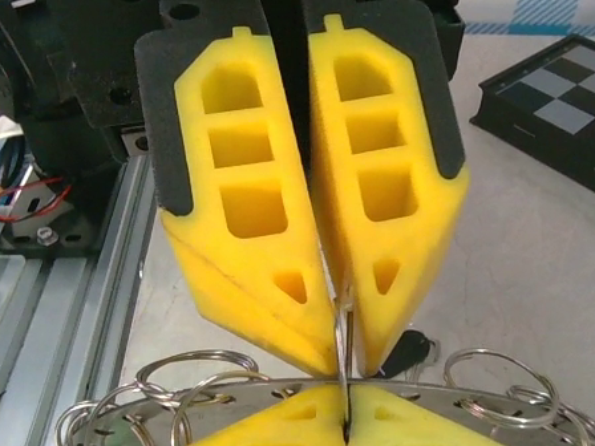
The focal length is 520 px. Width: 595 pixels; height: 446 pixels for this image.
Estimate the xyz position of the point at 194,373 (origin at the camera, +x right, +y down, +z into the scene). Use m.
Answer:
(-0.061, 0.090, 0.317)

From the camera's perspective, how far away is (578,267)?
1.220ft

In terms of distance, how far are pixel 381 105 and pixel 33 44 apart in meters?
0.304

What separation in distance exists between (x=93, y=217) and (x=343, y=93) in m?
0.334

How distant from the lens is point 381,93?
105 millimetres

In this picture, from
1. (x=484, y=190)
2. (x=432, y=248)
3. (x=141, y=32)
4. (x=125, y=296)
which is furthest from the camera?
(x=484, y=190)

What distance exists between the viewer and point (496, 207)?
41.7cm

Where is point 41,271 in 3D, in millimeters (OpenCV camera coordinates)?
(-177, 34, 375)

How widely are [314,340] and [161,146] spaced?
0.044 meters

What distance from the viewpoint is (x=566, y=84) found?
0.479 meters

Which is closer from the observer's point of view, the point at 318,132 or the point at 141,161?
the point at 318,132

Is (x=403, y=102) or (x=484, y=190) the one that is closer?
(x=403, y=102)

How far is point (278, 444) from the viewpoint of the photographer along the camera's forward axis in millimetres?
72

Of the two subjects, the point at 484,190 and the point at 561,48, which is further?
the point at 561,48

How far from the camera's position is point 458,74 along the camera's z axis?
568mm

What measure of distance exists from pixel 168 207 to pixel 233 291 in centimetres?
1.8

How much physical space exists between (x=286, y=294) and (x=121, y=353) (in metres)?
0.269

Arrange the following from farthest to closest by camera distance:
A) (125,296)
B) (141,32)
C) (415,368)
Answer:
1. (125,296)
2. (415,368)
3. (141,32)

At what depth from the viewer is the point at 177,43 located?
0.102 meters

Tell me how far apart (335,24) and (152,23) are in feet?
0.140

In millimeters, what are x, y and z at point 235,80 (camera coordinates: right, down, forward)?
(-12, -28, 103)

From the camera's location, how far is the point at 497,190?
43.2cm

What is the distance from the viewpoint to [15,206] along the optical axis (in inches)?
15.80
